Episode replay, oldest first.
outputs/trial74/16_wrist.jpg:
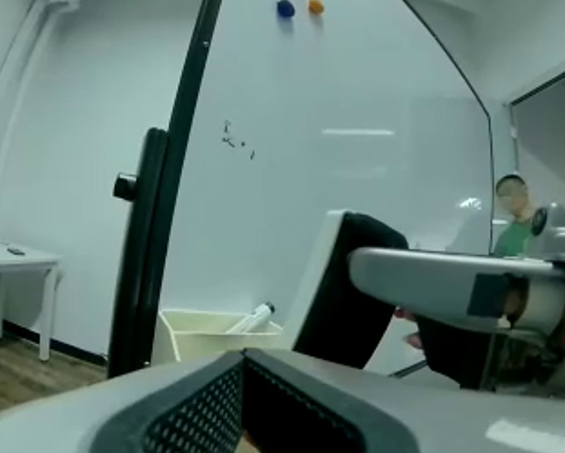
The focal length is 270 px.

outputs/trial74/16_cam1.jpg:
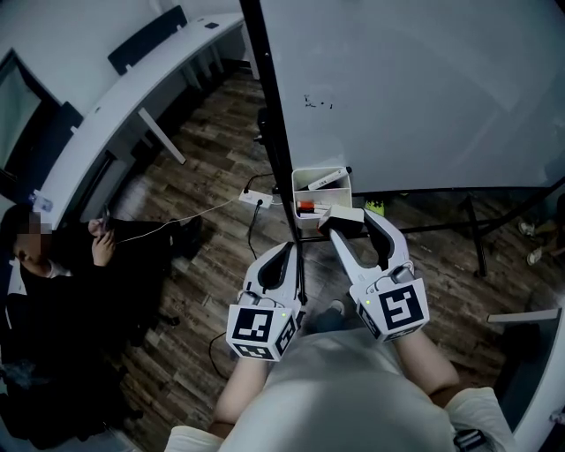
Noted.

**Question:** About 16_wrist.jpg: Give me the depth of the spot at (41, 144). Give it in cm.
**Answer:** About 147.5 centimetres.

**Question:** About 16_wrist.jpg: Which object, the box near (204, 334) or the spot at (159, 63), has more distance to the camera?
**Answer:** The spot at (159, 63).

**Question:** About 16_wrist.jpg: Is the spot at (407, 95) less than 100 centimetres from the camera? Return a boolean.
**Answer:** True

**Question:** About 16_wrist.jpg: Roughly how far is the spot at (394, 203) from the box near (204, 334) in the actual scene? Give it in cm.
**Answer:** About 40.2 centimetres.

